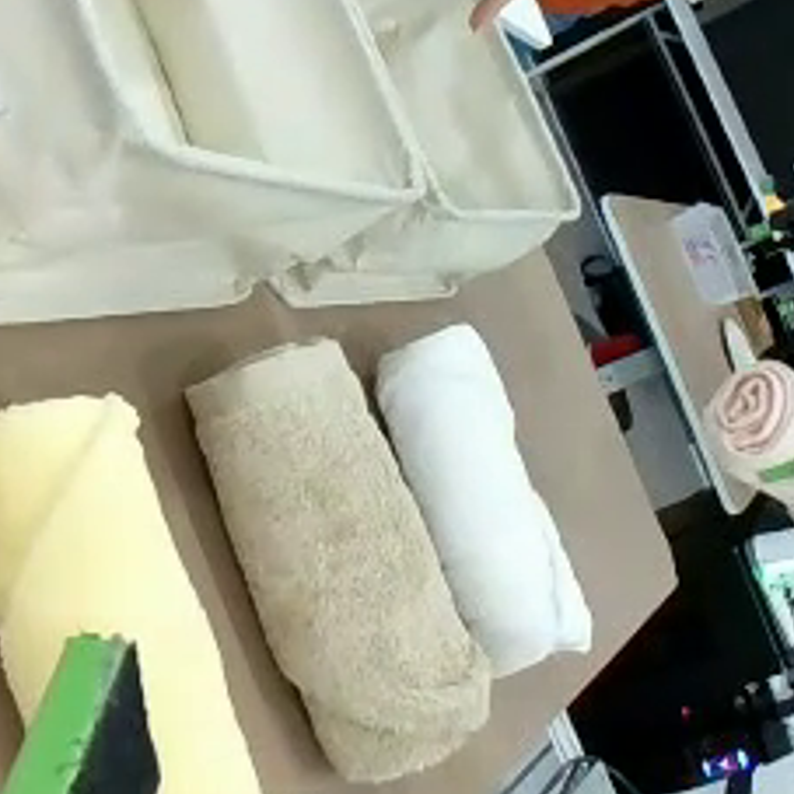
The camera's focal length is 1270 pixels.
the beige terry-cloth towel @ column 372, row 645 width (cm)	8.6
real length of the beige terry-cloth towel @ column 372, row 645 (cm)	20.4
camera-nearest of the beige terry-cloth towel @ column 372, row 645 and the white towel @ column 442, row 400	beige terry-cloth towel
camera range to the yellow towel @ column 71, row 547 (cm)	41.7
